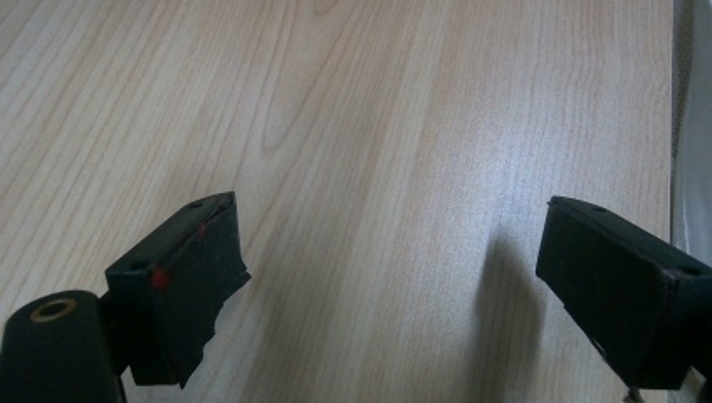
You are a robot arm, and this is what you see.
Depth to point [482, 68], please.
Point [482, 68] sits about 13 centimetres away.
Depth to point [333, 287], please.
Point [333, 287] sits about 11 centimetres away.
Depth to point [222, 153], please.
Point [222, 153] sits about 12 centimetres away.
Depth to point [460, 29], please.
Point [460, 29] sits about 13 centimetres away.
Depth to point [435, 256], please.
Point [435, 256] sits about 11 centimetres away.
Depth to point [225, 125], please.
Point [225, 125] sits about 12 centimetres away.
